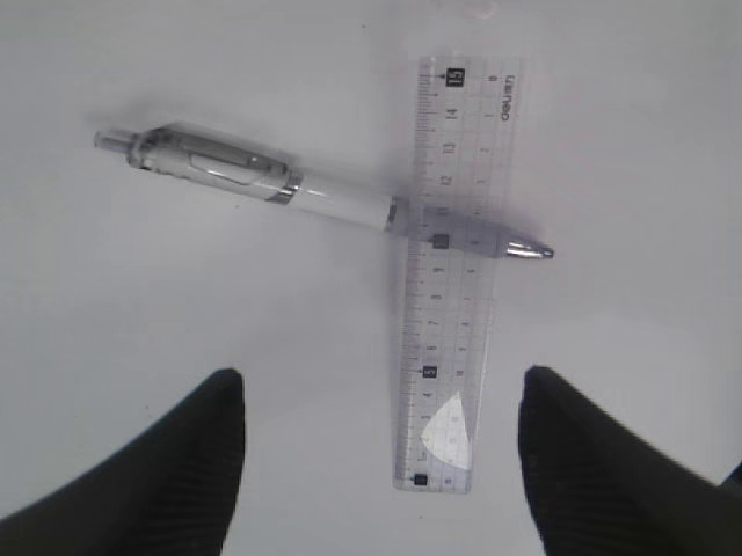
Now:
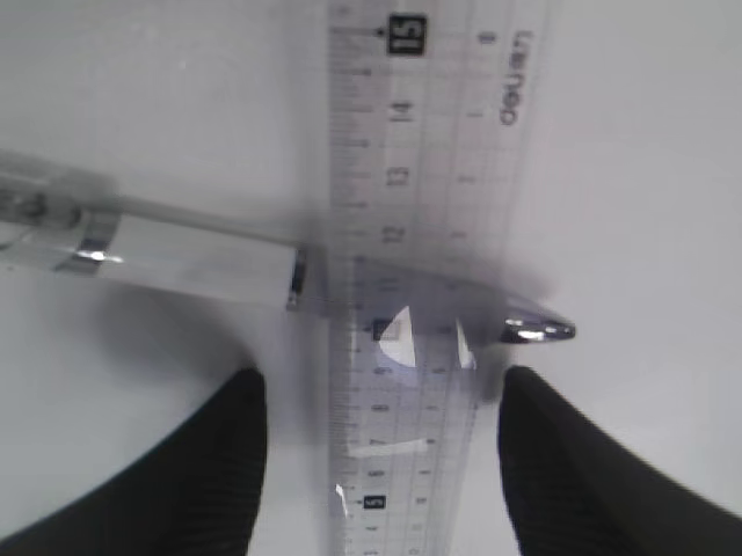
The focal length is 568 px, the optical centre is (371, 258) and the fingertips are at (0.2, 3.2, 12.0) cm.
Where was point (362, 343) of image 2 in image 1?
[426, 250]
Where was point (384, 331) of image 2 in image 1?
[439, 242]
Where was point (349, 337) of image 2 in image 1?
[419, 245]
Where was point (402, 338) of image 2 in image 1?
[449, 249]
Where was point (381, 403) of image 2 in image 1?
[436, 293]
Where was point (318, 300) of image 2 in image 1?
[402, 224]
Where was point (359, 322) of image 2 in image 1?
[425, 235]
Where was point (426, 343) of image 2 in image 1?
[463, 253]
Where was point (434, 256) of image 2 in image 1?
[467, 193]
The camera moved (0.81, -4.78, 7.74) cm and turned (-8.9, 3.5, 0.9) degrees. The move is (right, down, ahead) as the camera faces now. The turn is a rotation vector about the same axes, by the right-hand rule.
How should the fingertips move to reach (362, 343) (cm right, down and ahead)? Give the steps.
In image 1: (426, 250)
Lens distortion: small
With the camera's turn undone = (426, 250) rotated by (8.9, -3.5, -0.9) degrees = (391, 160)
Disparity in y = 160 - 343 = -183 px
Pixels from centre = 160 - 258 = -98 px
Depth = (focal length × move down - pixels from centre × move ahead) / disparity = (568 × (-4.78) - (-98) × 7.74) / (-183) = (-2715.04 - (-758.52)) / (-183) = -1956.52 / (-183) = 10.7 cm
Right of the camera = (x - centre x) × depth / focal length = (362 - 371) × 10.7 / 568 = -0.2 cm
Down from the camera = (y - centre y) × depth / focal length = (343 - 258) × 10.7 / 568 = 1.6 cm
From the fingertips = (right, down, depth) - fingertips = (-0.2, 1.6, 10.7) - (0.2, 3.2, 12.0) = (-0.4, -1.6, -1.3) cm
Between the fingers? no
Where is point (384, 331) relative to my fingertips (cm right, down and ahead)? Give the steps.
In image 1: (439, 242)
Lens distortion: small
With the camera's turn undone = (439, 242) rotated by (8.9, -3.5, -0.9) degrees = (404, 152)
Disparity in y = 152 - 331 = -179 px
Pixels from centre = 152 - 258 = -106 px
Depth = (focal length × move down - pixels from centre × move ahead) / disparity = (568 × (-4.78) - (-106) × 7.74) / (-179) = (-2715.04 - (-820.44)) / (-179) = -1894.6 / (-179) = 10.6 cm
Right of the camera = (x - centre x) × depth / focal length = (384 - 371) × 10.6 / 568 = 0.2 cm
Down from the camera = (y - centre y) × depth / focal length = (331 - 258) × 10.6 / 568 = 1.4 cm
From the fingertips = (right, down, depth) - fingertips = (0.2, 1.4, 10.6) - (0.2, 3.2, 12.0) = (0.0, -1.8, -1.4) cm
Between the fingers? no
